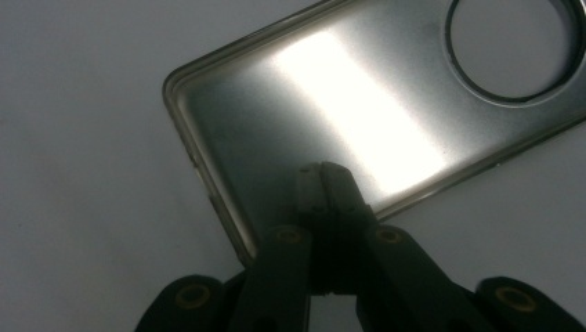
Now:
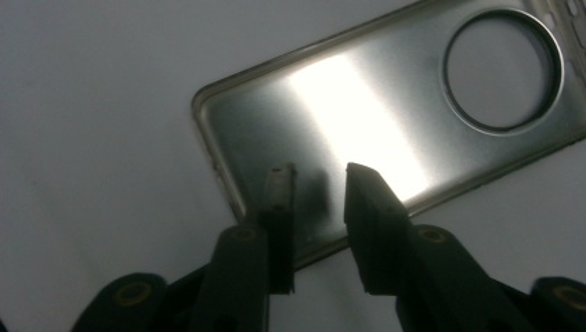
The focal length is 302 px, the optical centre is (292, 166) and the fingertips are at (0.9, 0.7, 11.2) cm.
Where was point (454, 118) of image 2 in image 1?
[461, 90]
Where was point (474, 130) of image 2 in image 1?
[486, 103]
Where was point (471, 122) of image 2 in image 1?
[482, 94]
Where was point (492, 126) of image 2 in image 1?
[508, 97]
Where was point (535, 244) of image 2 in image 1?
out of view
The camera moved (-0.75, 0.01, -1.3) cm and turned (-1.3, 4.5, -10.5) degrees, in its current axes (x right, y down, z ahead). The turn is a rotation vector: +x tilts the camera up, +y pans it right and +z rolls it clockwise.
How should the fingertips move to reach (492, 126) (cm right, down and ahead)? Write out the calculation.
In image 1: (508, 97)
Lens distortion: small
With the camera's turn undone = (508, 97) rotated by (1.3, -4.5, 10.5) degrees = (484, 130)
Shift in x = 484 − 492 = -8 px, too small to triangulate
Depth ≈ 15.1 cm
Right of the camera = (x − centre x) × depth ÷ focal length = (492 − 292) × 15.1 ÷ 302 = 10.0 cm
Down from the camera = (y − centre y) × depth ÷ focal length = (126 − 166) × 15.1 ÷ 302 = -2.0 cm
From the fingertips = (right, down, depth) − fingertips = (10.0, -2.0, 15.1) − (0.9, 0.7, 11.2) = (9.1, -2.7, 3.9) cm
Between the fingers? no
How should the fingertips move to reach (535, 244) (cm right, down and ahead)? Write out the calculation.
In image 1: out of view, so can't triangulate
Depth ≈ 15.5 cm
Right of the camera ≈ 12.6 cm
Down from the camera ≈ 4.1 cm
From the fingertips = (right, down, depth) − fingertips = (12.6, 4.1, 15.5) − (0.9, 0.7, 11.2) = (11.7, 3.4, 4.3) cm
Between the fingers? no
